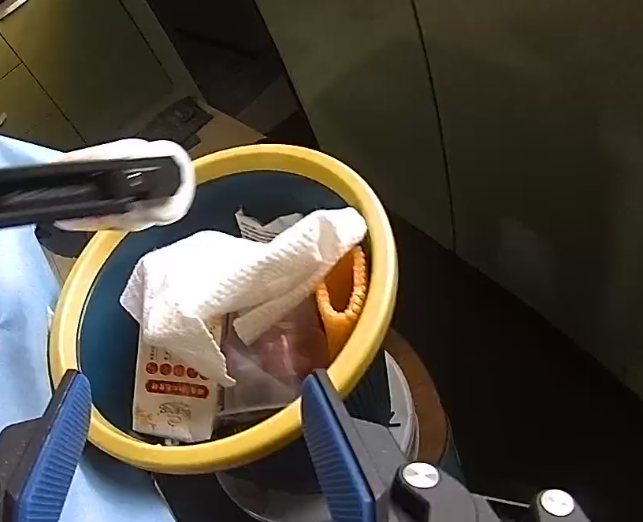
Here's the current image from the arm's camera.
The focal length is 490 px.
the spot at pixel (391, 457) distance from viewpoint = 0.089 m
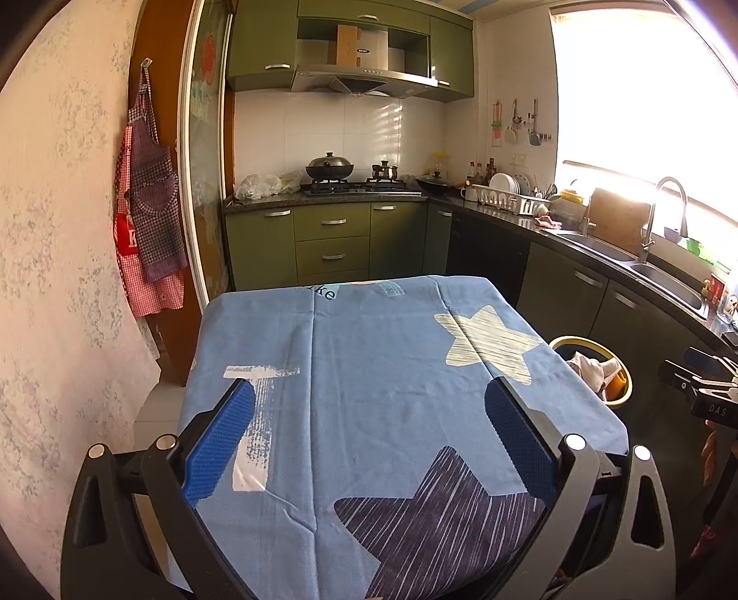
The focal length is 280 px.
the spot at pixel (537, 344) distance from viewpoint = 0.454 m
